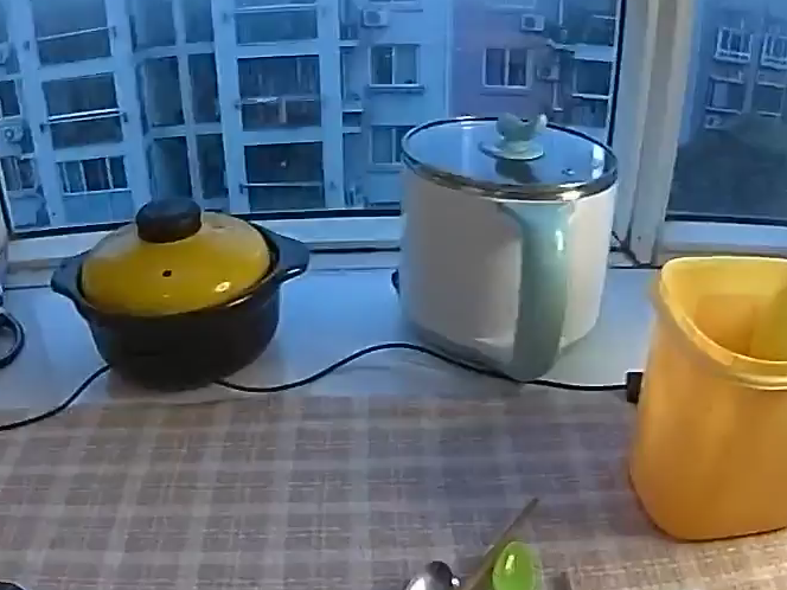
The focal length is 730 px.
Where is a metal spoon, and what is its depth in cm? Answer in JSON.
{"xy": [435, 582], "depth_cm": 37.7}
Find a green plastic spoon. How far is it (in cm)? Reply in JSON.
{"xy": [513, 577], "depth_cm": 38.4}
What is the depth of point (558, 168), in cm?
49.6
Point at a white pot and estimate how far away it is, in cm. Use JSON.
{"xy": [507, 203], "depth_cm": 46.1}
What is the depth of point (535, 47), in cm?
61.7
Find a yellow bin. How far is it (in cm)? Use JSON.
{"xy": [763, 369], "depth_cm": 31.1}
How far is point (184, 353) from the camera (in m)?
0.51
